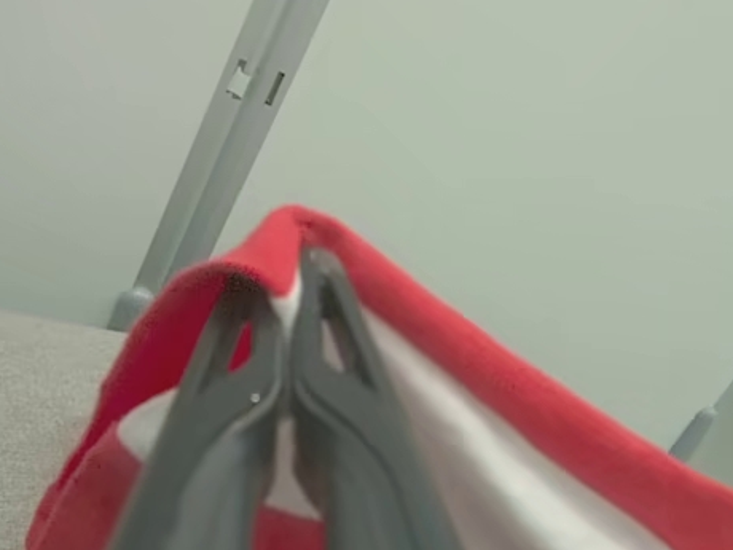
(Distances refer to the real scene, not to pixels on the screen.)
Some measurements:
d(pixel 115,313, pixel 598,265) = 64.6 cm.
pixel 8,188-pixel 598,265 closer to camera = Pixel 8,188.
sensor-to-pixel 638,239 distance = 110.5 cm.
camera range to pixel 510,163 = 93.6 cm.
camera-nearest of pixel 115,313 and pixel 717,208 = Pixel 115,313.
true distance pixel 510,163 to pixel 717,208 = 38.0 cm.
